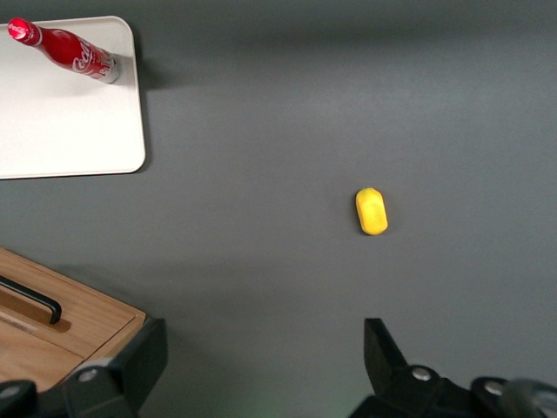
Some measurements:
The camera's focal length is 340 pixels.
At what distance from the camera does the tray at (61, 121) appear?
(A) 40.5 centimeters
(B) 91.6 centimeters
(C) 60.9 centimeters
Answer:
(C)
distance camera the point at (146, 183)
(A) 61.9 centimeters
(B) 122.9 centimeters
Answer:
(A)
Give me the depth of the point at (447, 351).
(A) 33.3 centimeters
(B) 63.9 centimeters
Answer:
(B)
